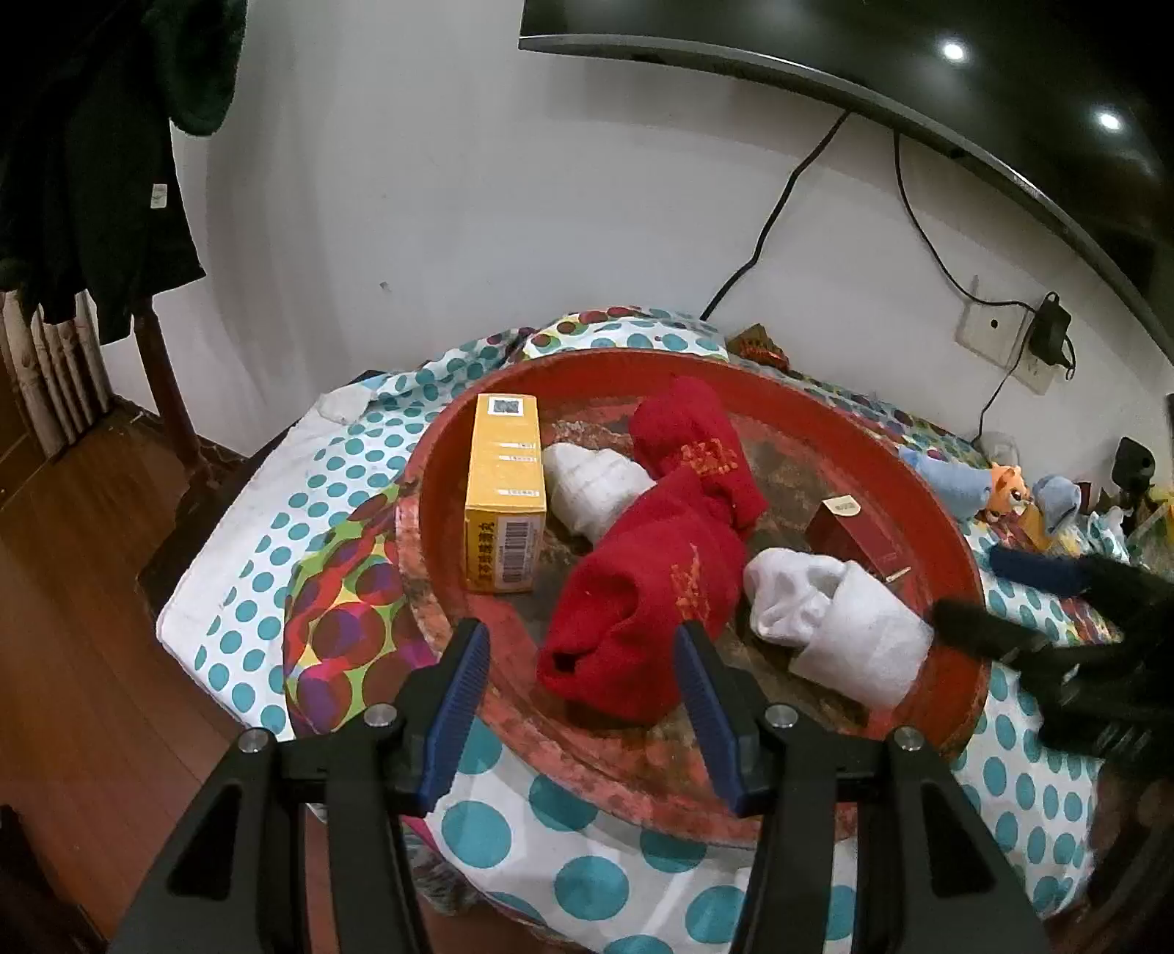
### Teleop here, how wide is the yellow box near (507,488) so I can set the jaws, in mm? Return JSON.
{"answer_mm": 30}

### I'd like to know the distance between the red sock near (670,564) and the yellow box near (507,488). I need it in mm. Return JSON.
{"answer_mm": 68}

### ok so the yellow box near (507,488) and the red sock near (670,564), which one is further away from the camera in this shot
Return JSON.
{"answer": "yellow box"}

